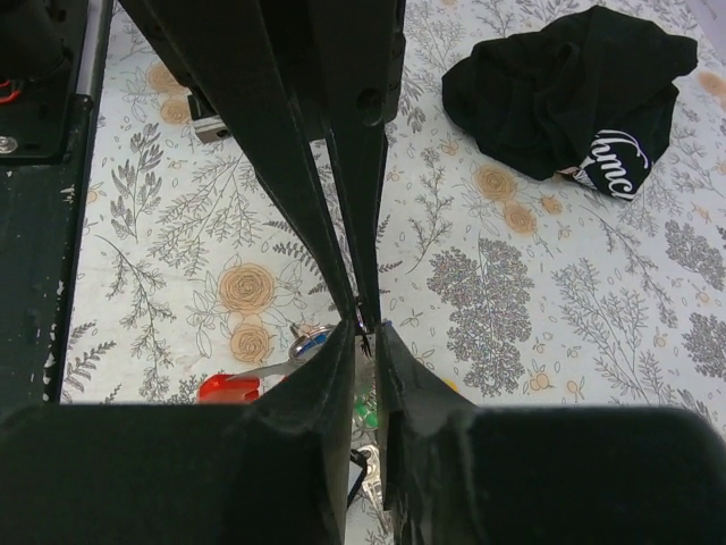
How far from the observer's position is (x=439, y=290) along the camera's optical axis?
34.5cm

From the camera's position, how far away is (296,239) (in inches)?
13.47

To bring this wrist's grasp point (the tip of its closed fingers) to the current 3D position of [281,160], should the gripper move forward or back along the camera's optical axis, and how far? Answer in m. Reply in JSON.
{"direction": "back", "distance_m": 0.030}

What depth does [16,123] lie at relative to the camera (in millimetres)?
332

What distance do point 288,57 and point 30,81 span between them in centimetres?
35.9

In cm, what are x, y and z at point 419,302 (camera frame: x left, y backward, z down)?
(-4.0, -33.8, 1.9)

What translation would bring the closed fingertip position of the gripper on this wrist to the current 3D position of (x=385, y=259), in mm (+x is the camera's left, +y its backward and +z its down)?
(-15, -199, -33)

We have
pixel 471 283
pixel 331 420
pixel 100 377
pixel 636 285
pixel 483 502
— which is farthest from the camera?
pixel 636 285

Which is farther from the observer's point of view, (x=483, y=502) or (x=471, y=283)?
(x=471, y=283)

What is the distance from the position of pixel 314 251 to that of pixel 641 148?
38.1cm

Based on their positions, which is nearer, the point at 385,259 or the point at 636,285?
the point at 385,259

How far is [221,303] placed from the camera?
31.1 centimetres

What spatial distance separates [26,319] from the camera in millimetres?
283

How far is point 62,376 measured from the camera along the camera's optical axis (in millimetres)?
275

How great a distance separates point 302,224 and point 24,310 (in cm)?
25.8

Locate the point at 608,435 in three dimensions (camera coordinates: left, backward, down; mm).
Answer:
(-18, -33, 12)

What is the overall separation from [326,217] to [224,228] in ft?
0.730

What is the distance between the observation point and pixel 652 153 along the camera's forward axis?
416 mm

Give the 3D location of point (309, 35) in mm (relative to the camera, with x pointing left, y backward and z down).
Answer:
(13, -101, -56)

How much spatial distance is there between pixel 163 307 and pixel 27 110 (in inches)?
7.69

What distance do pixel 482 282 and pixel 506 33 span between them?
320 millimetres

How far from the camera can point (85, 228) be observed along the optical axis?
316 mm

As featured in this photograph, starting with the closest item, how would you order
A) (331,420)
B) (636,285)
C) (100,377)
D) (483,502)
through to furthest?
1. (483,502)
2. (331,420)
3. (100,377)
4. (636,285)

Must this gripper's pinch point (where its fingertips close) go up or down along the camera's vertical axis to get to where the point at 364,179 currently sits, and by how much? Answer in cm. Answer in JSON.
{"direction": "up", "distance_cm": 4.7}

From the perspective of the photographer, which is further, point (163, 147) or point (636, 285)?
point (636, 285)

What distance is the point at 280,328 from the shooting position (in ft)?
1.020

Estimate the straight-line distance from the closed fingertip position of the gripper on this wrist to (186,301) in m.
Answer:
0.201
